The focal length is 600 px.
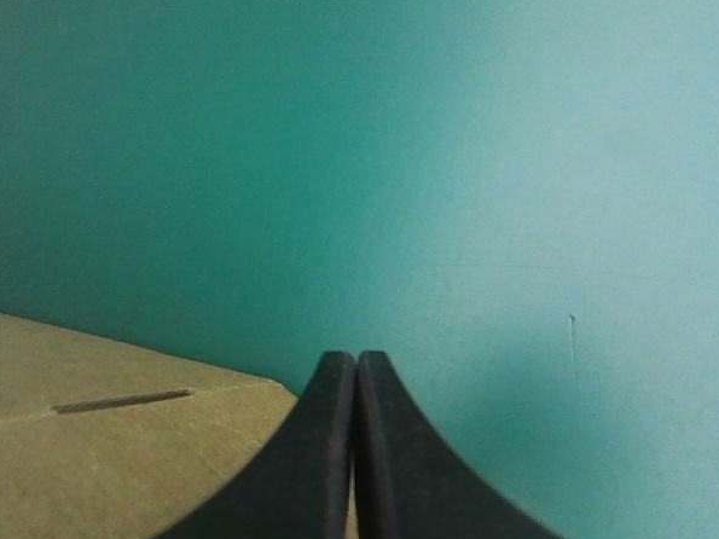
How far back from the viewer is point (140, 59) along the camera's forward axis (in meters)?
0.326

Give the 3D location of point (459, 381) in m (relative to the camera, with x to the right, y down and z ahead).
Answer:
(0.042, 0.047, 0.255)

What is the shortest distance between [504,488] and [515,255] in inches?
3.69

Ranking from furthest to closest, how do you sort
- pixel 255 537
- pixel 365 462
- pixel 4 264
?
1. pixel 4 264
2. pixel 365 462
3. pixel 255 537

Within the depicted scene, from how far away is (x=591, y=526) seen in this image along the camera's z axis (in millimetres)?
234

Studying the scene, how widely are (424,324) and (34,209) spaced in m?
0.227

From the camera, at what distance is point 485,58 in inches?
10.70

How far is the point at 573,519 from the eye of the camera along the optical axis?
0.236 meters

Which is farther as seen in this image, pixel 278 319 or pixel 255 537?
pixel 278 319

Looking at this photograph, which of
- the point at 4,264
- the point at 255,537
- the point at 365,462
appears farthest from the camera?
the point at 4,264

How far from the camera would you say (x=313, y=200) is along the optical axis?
28.6cm

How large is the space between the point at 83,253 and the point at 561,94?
25.0cm

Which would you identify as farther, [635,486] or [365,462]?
[635,486]

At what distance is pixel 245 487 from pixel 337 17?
27.1 cm

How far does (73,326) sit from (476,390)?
0.207 meters

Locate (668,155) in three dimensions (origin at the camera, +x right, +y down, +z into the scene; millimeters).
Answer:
(125, -46, 244)

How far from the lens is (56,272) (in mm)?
320

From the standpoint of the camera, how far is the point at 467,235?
0.262 metres

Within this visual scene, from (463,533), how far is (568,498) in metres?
0.196

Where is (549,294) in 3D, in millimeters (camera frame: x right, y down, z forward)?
(78, 10, 249)

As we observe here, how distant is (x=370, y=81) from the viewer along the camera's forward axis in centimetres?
28.6

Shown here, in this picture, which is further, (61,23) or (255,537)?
(61,23)

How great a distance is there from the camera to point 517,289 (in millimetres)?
253
